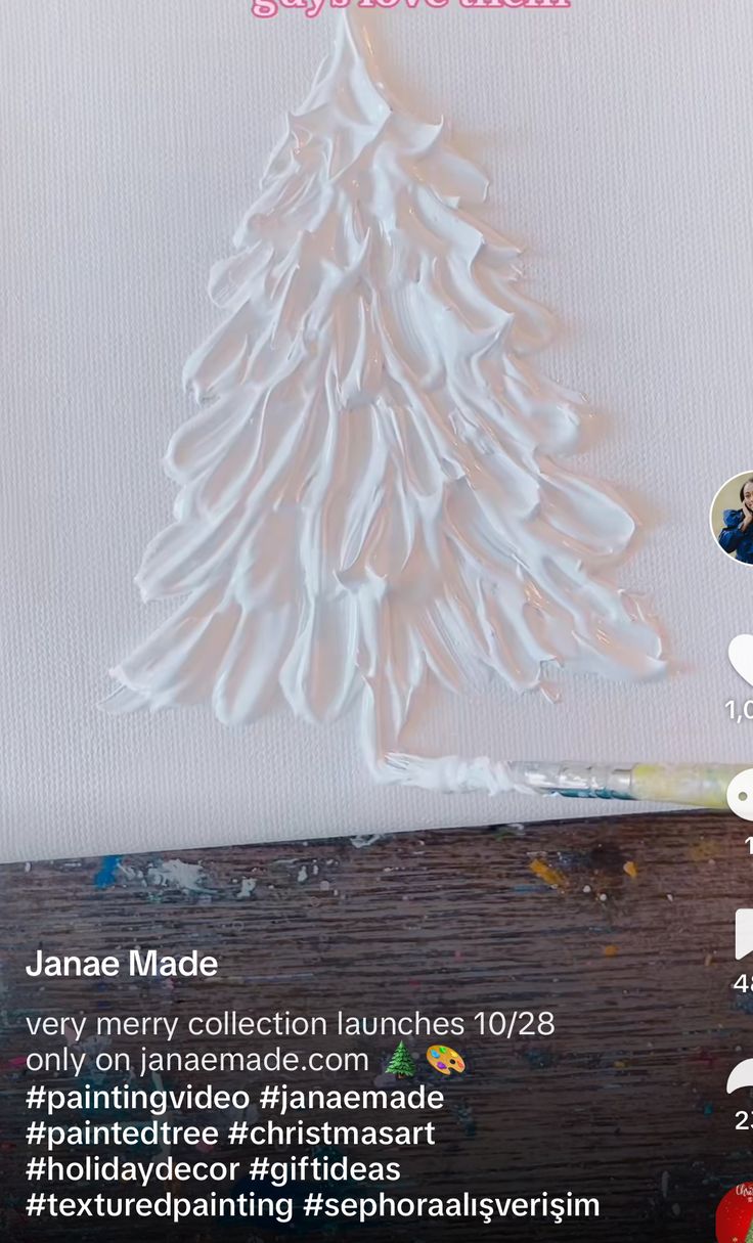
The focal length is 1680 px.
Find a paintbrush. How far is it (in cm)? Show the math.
Location: (629, 782)
Edges: (512, 777), (728, 785)
Span in pixels = √((728 − 512)² + (785 − 777)²) = 216 px
Actual span ≈ 4.8 cm
Depth = focal length × actual span ÷ span in pixels = 1680 × 4.8 ÷ 216 = 37.3 cm
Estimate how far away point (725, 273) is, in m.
0.382
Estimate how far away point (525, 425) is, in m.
0.377
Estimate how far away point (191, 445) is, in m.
0.378
